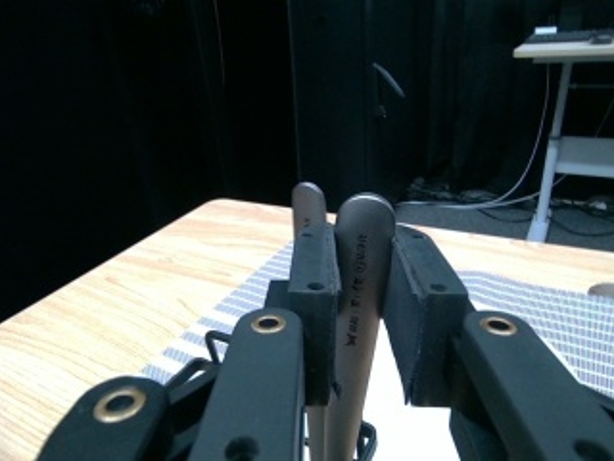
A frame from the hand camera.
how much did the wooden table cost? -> Can't tell the table's price from a photo.
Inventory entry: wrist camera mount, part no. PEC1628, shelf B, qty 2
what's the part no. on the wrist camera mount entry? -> The part no. is PEC1628.
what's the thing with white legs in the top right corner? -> A desk or table
Tell me how far into the scene the surface at <355, 173> sits, measured from the camera. Roughly is fine. Reply in plain English. -> 1.6 meters from the camera.
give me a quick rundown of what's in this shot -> A black gripper is holding a silver metal rod with dark lettering, with another metal rod beside it, over a light wood table with a striped cloth, with dark curtains and a desk behind.
Depth-wise, how much farther is the surface at <85, 152> than the utensil handle at <359, 289>? Roughly is fine. Reply in plain English. -> Around 1.1 meters, I think.
